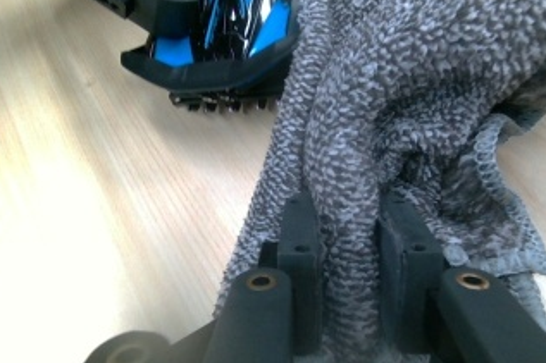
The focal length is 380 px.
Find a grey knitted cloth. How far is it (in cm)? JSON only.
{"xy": [431, 74], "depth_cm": 8.1}
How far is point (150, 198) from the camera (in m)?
0.150
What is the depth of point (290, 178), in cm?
9.4
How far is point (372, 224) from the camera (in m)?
0.080
